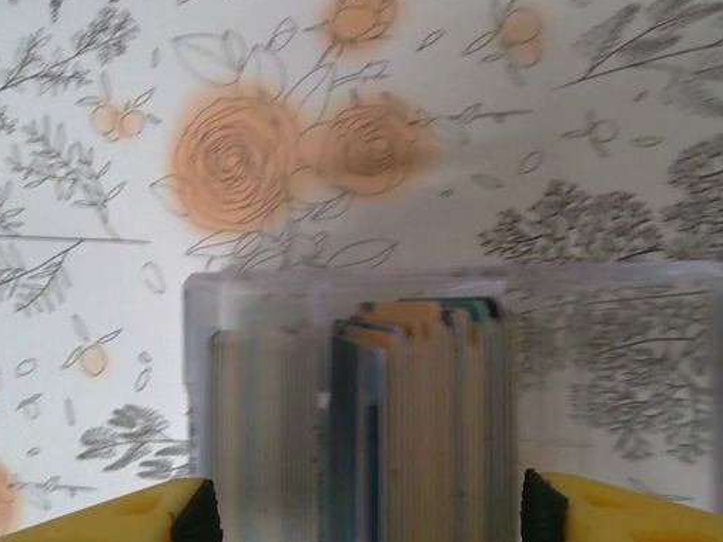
> please estimate depth for the surface at (187, 485)
[inches]
I'd estimate 3 inches.
> please estimate depth for the surface at (425, 123)
[inches]
I'd estimate 6 inches.
> please estimate depth for the surface at (73, 371)
[inches]
I'd estimate 7 inches.
> please estimate depth for the surface at (541, 364)
[inches]
I'd estimate 6 inches.
> please estimate depth for the surface at (57, 539)
[inches]
I'd estimate 3 inches.
> please estimate depth for the surface at (260, 415)
[inches]
I'd estimate 4 inches.
> What's the camera's distance to the surface at (690, 440), in inches?
About 5 inches.
> Q: distance between the surface at (425, 123) and the surface at (690, 440), in inches?
It comes to 4 inches.
